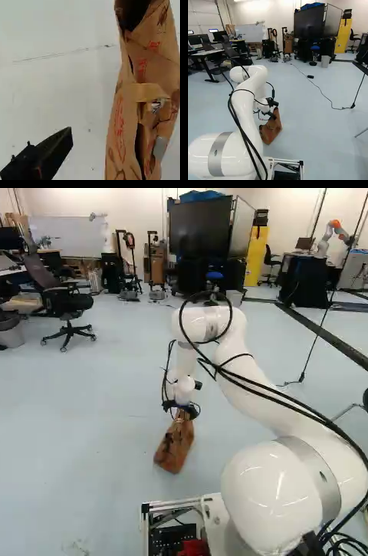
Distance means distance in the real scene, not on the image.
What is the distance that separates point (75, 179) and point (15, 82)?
0.43 meters

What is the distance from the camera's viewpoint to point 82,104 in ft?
1.87

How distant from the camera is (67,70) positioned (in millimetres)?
591

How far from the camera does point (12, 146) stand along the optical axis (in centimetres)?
69.0

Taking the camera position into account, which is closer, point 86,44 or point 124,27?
point 124,27

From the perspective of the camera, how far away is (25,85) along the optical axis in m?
0.66

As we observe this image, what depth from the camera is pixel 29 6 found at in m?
0.65

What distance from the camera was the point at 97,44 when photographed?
54.6cm

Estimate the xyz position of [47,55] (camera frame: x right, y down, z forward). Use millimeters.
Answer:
(-145, -122, 622)

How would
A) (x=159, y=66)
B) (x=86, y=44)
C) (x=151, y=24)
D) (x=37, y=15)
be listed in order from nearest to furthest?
1. (x=151, y=24)
2. (x=159, y=66)
3. (x=86, y=44)
4. (x=37, y=15)

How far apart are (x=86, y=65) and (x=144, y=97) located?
0.42 meters

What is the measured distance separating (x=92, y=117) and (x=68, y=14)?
0.37m

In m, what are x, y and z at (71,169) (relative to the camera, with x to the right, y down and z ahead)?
(-0.066, 0.296, 0.591)

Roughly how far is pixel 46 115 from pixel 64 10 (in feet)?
1.25

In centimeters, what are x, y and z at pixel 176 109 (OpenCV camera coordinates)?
(23.6, 5.4, 38.0)

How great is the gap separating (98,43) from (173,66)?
32.7 cm

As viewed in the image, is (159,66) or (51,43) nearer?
(159,66)

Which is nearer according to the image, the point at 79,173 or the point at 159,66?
the point at 159,66

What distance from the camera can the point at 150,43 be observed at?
0.19 meters

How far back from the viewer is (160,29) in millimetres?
181

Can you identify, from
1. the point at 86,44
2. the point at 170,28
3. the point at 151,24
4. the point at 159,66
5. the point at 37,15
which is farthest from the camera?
the point at 37,15

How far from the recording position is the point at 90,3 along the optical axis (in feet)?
1.82
